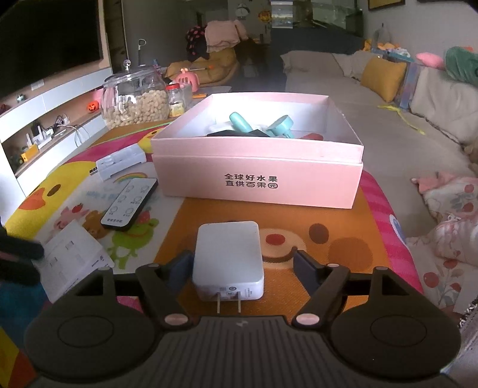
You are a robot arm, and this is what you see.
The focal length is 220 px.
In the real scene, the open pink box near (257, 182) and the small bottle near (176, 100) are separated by 32.8 inches, point to point.
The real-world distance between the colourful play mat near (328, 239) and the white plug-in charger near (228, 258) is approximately 3.6 inches.
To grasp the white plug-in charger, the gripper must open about 1.6 inches.
